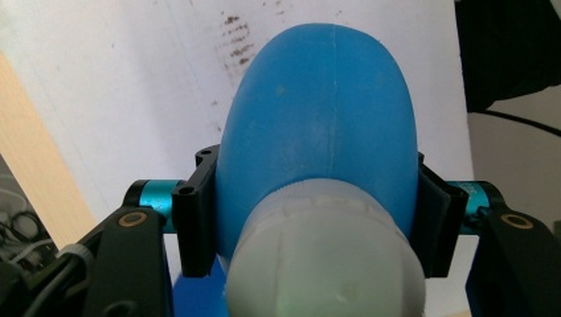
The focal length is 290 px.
[request] Can you estimate how far point (130, 102) is from the bottle @ (318, 126)? (Use "null" if it's out of view.)
[reply] Roughly 0.333 m
